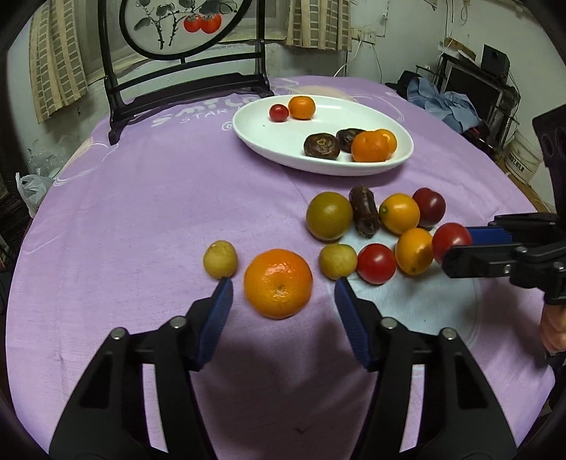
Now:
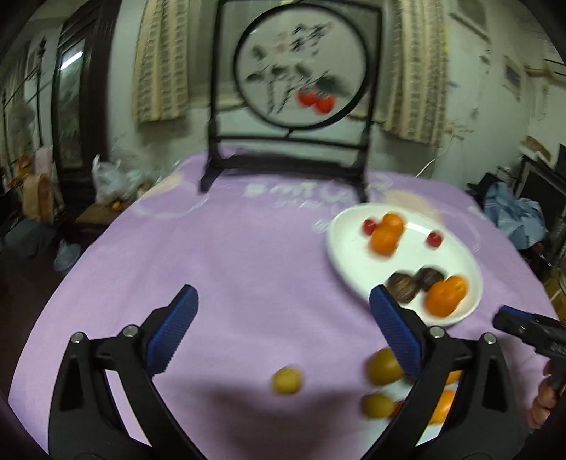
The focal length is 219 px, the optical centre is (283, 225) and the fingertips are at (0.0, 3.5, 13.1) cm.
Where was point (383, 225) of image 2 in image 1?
[291, 107]
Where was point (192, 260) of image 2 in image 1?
[111, 194]
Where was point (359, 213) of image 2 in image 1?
[265, 103]
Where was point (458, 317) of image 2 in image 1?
[390, 162]
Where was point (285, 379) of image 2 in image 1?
[215, 257]
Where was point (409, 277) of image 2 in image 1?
[327, 135]
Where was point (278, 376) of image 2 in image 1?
[207, 254]
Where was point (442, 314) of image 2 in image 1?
[370, 160]
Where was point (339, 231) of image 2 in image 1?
[245, 119]
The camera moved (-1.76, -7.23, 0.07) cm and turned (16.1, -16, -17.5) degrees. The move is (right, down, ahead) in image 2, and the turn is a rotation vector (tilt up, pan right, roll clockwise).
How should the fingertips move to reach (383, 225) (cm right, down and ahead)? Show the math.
In image 1: (291, 107)
Lens distortion: too large to triangulate
Depth ≈ 33.1 cm
Right of the camera ≈ 16.5 cm
Down from the camera ≈ 0.0 cm
From the fingertips = (right, down, depth) − fingertips = (16.5, 0.0, 33.1) − (0.0, 3.5, 13.1) = (16.5, -3.5, 20.0) cm
Would closing now pinch that exact spot? no
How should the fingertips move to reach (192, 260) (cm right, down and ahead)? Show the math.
In image 1: (111, 194)
Lens distortion: too large to triangulate
Depth ≈ 26.4 cm
Right of the camera ≈ -11.7 cm
Down from the camera ≈ 4.7 cm
From the fingertips = (right, down, depth) − fingertips = (-11.7, 4.7, 26.4) − (0.0, 3.5, 13.1) = (-11.7, 1.2, 13.3) cm
Would closing now pinch that exact spot? no
